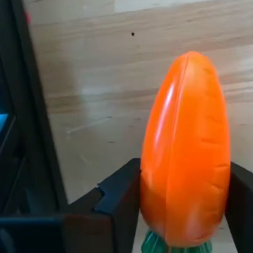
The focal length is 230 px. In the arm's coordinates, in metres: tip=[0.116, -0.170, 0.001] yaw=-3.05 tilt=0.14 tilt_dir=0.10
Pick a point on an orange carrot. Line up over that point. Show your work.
Orange carrot: at (185, 147)
Going straight down, the gripper lands at: (179, 167)
Error right in the picture ≈ 0.003 m
Error up in the picture ≈ 0.023 m
Picture right, in the arm's axes = (cos(yaw), sin(yaw)) = (cos(-3.05), sin(-3.05)) = (-0.996, -0.091)
Picture up, in the arm's axes = (-sin(yaw), cos(yaw)) = (0.091, -0.996)
Move = error right × picture right + error up × picture up = 0.003 × (-0.996, -0.091) + 0.023 × (0.091, -0.996) = (-0.001, -0.023) m
Goal = tip + move = (0.116, -0.170) + (-0.001, -0.023) = (0.115, -0.193) m
Length of the move = √((-0.001)² + (-0.023)²) = 0.023 m
Lined up to begin with (within 0.02 m)? 0.023 ≥ 0.02, so no
